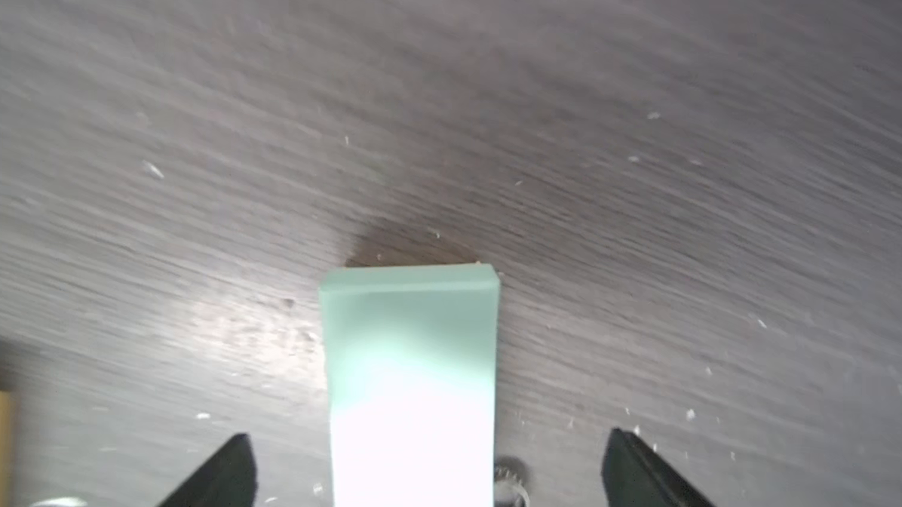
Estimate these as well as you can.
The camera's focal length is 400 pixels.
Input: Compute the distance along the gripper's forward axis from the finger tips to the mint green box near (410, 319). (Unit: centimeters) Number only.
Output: 2.7
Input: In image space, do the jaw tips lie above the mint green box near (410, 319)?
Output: no
